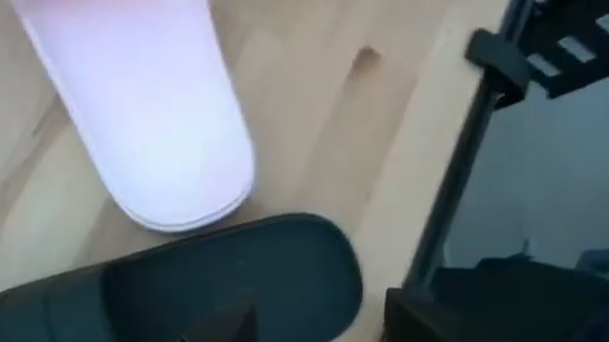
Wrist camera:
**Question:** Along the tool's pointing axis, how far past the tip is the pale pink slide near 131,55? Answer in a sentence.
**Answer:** The approach depth from the fingertips to the pale pink slide near 131,55 is about 0.14 m.

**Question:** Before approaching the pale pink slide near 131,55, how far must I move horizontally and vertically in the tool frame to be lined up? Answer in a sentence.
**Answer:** It's 0.09 m left and 0.07 m up in the gripper's frame.

